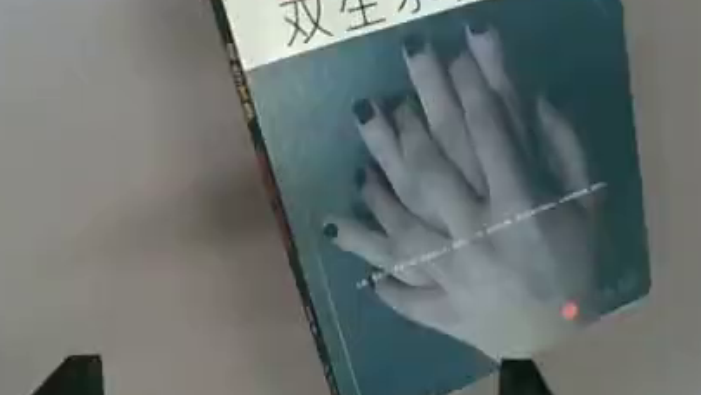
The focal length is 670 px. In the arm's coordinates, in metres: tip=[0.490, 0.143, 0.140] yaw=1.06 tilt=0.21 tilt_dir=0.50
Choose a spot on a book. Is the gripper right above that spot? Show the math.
Book: pixel (419, 28)
Where the gripper would land: (275, 219)
Error right in the picture ≈ 0.058 m
Error up in the picture ≈ 0.070 m
Picture right, in the arm's axes = (cos(yaw), sin(yaw)) = (cos(1.06), sin(1.06)) = (0.489, 0.872)
Picture up, in the arm's axes = (-sin(yaw), cos(yaw)) = (-0.872, 0.489)
Move = error right × picture right + error up × picture up = 0.058 × (0.489, 0.872) + 0.070 × (-0.872, 0.489) = (-0.033, 0.085) m
New position = tip + move = (0.490, 0.143) + (-0.033, 0.085) = (0.457, 0.228) m
Distance to move = √((-0.033)² + 0.085²) = 0.091 m
Lined up (within 0.02 m)? 0.091 ≥ 0.02, so no
